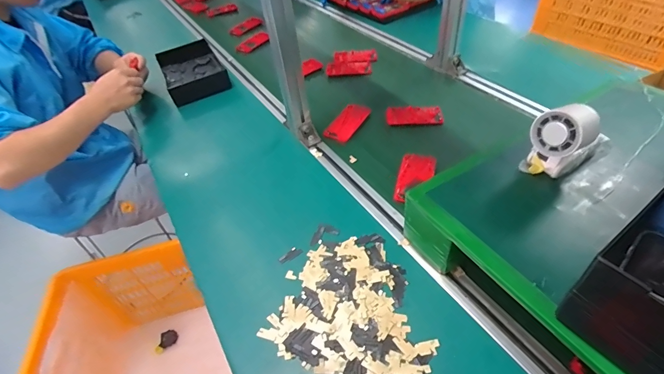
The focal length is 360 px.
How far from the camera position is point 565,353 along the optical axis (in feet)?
1.508

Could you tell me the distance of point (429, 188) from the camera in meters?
0.508

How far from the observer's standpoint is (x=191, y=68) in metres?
1.064

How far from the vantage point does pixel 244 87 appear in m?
0.968

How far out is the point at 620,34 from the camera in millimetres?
1486

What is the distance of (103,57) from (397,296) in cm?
112.6

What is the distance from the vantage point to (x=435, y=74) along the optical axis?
3.110ft

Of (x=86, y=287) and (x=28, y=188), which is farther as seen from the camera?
(x=86, y=287)

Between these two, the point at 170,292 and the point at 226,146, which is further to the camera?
the point at 170,292

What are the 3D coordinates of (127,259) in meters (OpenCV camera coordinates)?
(-0.607, 0.215, 1.054)

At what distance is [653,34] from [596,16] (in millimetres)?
224

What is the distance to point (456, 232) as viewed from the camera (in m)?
0.449

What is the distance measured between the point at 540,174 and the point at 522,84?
941 millimetres

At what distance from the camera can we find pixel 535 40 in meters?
1.509

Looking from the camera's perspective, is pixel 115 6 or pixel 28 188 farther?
pixel 115 6

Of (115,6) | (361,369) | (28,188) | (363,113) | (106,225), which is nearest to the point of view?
(361,369)

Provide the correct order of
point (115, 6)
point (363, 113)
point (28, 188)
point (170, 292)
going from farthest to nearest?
point (115, 6) → point (170, 292) → point (28, 188) → point (363, 113)

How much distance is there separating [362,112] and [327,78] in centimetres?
20.5

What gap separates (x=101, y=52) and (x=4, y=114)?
0.485m

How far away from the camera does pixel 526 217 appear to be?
1.522ft

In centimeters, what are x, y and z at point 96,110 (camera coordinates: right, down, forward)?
(-54.7, -17.8, 82.7)

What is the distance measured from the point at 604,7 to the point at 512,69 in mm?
590

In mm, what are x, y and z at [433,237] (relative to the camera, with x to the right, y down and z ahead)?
(138, 69, 486)
